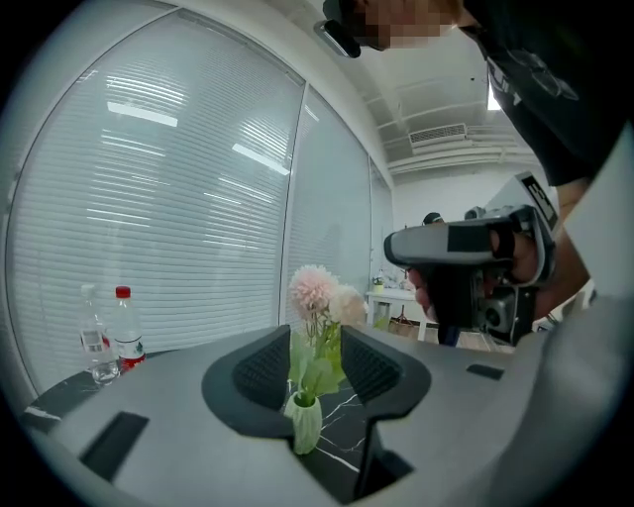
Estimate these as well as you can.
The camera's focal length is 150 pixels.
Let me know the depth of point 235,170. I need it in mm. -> Looks like 531 millimeters.
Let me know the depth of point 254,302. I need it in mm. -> Looks like 602 millimeters.
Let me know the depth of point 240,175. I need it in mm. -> Looks like 549 millimeters.
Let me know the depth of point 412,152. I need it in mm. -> Looks like 1939 millimeters.
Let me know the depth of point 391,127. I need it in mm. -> Looks like 2007 millimeters.
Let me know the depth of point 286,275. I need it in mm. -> Looks like 690 millimeters.
